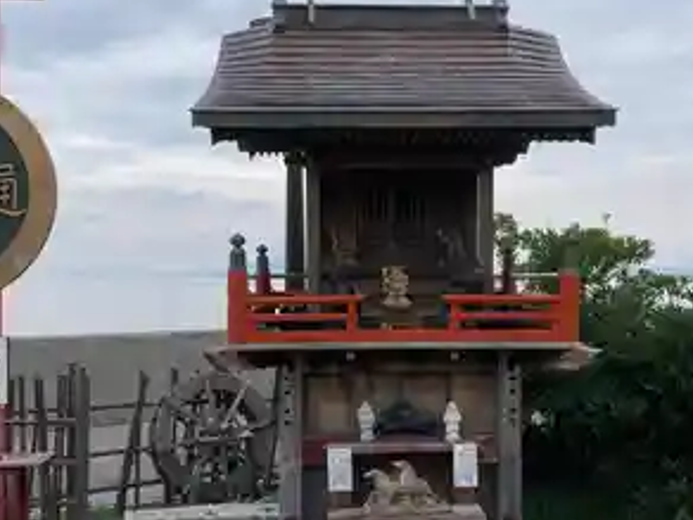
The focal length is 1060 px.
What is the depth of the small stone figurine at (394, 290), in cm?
942.2
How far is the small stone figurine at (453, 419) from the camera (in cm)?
903.1
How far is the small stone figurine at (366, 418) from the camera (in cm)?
907.8
